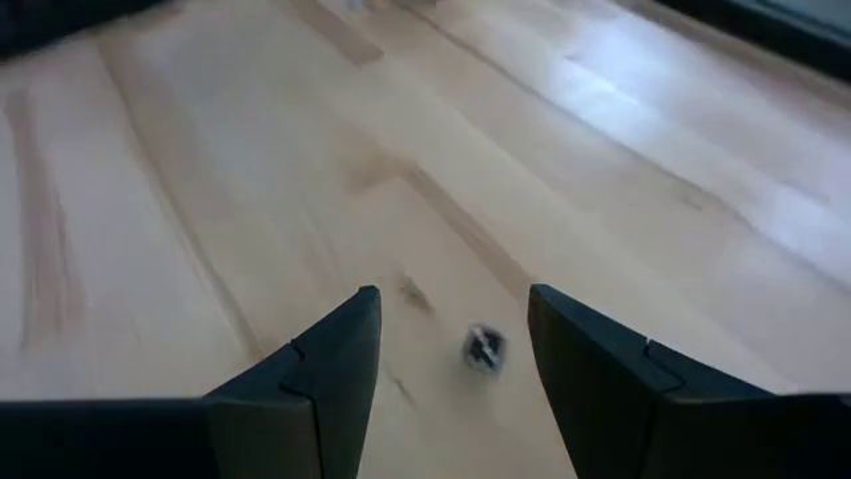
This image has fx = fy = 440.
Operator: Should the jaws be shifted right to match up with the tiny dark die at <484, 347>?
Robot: Yes.
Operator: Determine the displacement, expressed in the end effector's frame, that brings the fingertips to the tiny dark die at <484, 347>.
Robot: 14 mm right, 48 mm down, 54 mm forward.
